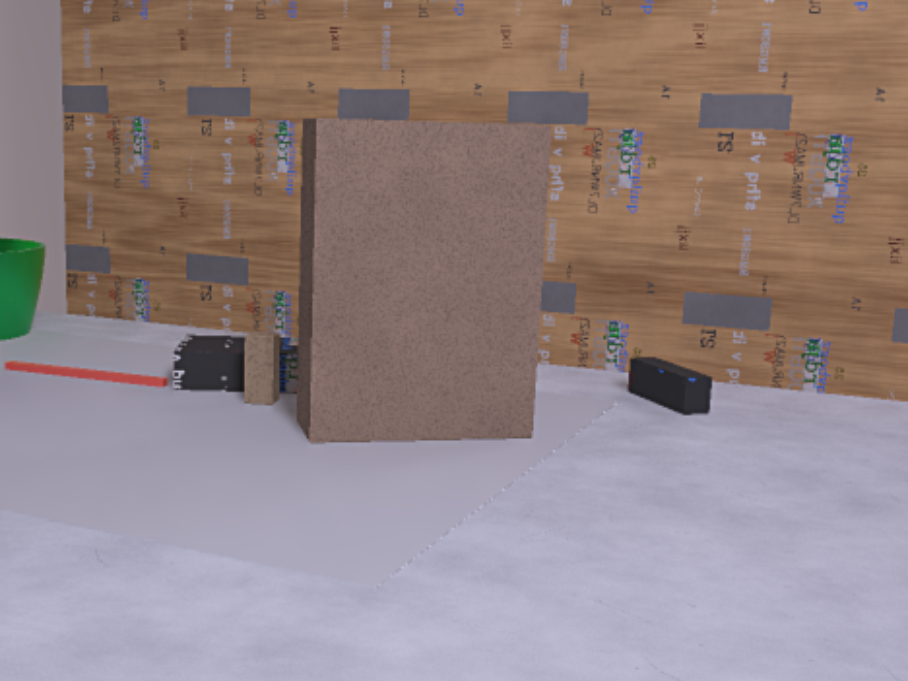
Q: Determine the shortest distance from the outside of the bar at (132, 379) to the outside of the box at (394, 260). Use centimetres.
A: 14.9 cm
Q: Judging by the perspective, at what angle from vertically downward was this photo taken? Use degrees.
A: 80 degrees
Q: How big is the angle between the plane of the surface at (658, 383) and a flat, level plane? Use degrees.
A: 90 degrees
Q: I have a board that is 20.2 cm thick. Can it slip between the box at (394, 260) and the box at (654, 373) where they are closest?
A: no
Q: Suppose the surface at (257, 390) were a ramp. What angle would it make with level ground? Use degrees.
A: 90 degrees
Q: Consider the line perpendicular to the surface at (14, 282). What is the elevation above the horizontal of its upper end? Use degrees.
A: 10 degrees
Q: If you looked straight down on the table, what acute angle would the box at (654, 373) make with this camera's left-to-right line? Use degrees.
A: 68 degrees
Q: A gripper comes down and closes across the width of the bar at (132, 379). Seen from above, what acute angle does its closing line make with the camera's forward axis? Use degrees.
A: 16 degrees
